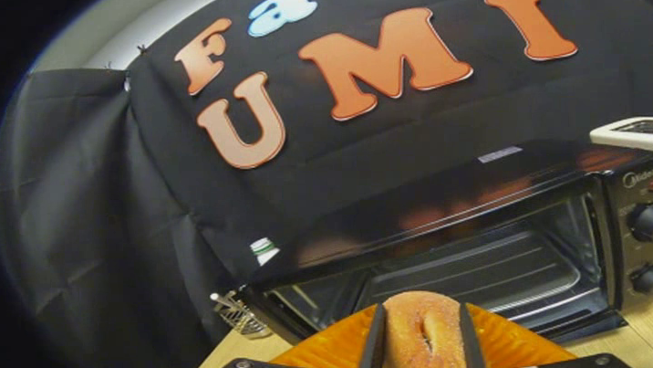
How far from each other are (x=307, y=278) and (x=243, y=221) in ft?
2.74

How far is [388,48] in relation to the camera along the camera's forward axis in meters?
0.72

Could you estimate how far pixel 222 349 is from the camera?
1.659 ft

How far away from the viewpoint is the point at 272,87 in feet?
2.83

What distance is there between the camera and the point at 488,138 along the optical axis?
662 millimetres

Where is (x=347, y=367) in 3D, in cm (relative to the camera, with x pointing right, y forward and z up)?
(0.1, 8.6, -7.4)

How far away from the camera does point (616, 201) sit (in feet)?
0.35

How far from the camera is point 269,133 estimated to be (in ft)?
2.92

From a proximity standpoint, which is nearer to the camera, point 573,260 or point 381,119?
point 573,260

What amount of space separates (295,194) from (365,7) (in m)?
0.68

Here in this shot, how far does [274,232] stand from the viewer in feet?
3.11

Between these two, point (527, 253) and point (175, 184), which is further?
point (175, 184)

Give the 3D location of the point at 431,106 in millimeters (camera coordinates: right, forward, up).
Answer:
(263, 707, 237)

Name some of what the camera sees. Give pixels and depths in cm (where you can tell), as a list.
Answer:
- black toaster oven (470,229): 14.9 cm
- orange plate (516,340): 7.9 cm
- sugared donut (424,343)

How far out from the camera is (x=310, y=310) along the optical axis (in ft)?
0.83

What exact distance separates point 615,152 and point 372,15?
2.660 feet

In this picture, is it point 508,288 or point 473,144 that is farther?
point 473,144

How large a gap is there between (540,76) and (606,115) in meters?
0.23
